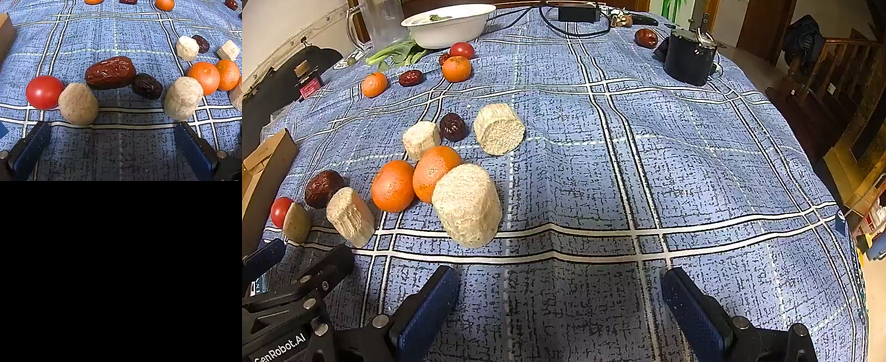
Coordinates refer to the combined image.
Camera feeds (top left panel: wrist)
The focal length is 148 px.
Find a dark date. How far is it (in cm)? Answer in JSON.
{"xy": [148, 86], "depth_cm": 11.9}
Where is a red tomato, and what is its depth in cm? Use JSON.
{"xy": [44, 92], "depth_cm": 10.3}
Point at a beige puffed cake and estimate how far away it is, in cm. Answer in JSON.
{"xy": [79, 103], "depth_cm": 10.1}
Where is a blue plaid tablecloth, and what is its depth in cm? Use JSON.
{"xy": [113, 33], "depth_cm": 17.8}
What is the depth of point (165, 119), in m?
0.116
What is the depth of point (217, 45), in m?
0.177
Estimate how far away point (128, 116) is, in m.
0.118
